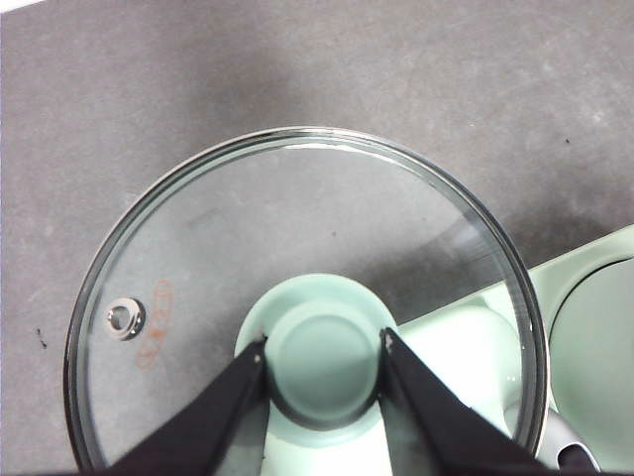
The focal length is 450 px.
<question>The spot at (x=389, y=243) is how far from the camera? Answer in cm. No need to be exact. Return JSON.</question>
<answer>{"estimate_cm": 37}</answer>
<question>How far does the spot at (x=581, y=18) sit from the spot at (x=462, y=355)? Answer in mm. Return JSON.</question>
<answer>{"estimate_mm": 359}</answer>
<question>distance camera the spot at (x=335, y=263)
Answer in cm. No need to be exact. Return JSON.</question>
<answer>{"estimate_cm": 36}</answer>
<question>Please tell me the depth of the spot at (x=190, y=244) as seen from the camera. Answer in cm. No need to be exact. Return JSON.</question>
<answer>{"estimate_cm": 35}</answer>
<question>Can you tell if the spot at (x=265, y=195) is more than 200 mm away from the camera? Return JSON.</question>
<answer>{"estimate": true}</answer>
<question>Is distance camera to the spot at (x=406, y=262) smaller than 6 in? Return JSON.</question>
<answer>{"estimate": false}</answer>
